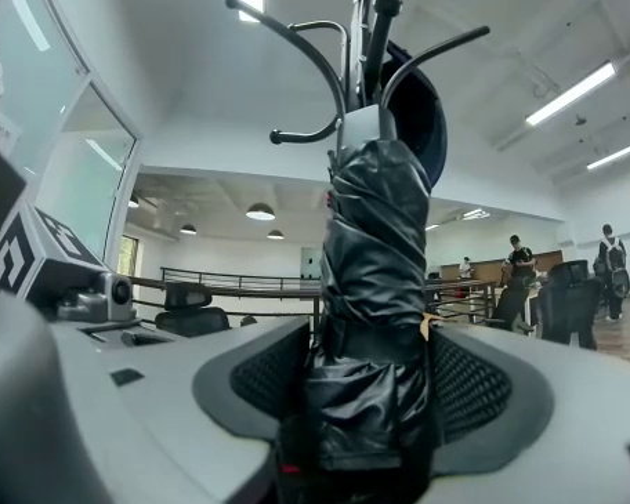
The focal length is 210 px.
Could you work out the distance between the point at (522, 214) and the umbrella near (373, 282) in metres? Number only. -> 4.48
what is distance of the point at (265, 79) to the camera
[metres] Number only. -> 1.96
The point at (475, 351): more than 0.03 m from the lens or not? -> yes
Is the distance from the camera to the point at (502, 147) smaller than the distance from the camera to the umbrella near (373, 282)? -> no
Of the point at (438, 238) and the point at (300, 97), which lies nearer to the camera? -> point at (300, 97)
Give the depth of the point at (336, 264) relative to the camera. [metres] Number only. -> 0.10
